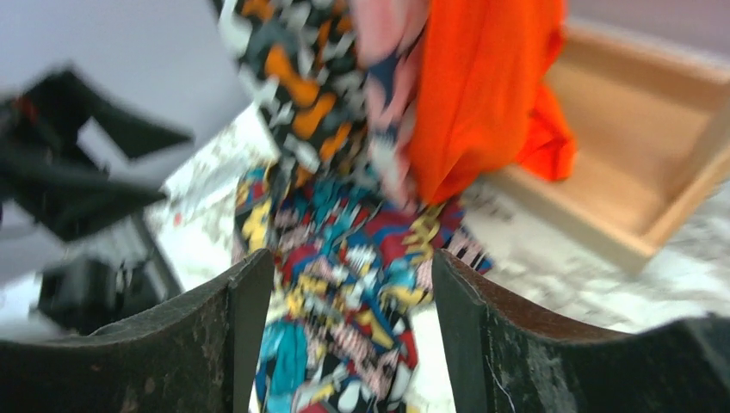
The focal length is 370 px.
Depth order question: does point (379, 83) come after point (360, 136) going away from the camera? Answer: No
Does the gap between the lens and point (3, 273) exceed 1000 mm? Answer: No
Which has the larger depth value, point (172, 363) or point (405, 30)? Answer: Point (405, 30)
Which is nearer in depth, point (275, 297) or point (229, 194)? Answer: Point (275, 297)
